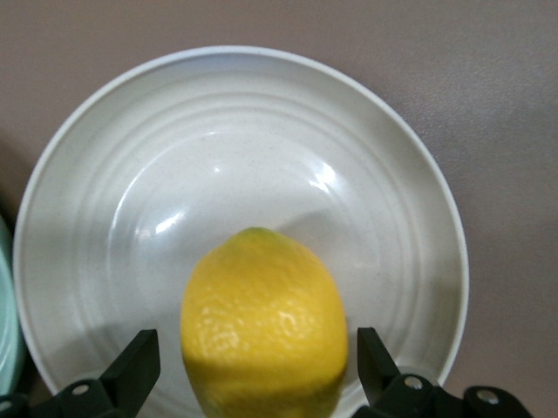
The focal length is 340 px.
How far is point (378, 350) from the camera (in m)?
0.126
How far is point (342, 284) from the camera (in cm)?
15.4
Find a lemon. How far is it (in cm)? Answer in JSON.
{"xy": [264, 326], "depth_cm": 10.5}
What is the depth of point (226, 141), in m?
0.156
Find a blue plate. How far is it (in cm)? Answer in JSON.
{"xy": [16, 348], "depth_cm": 16.4}
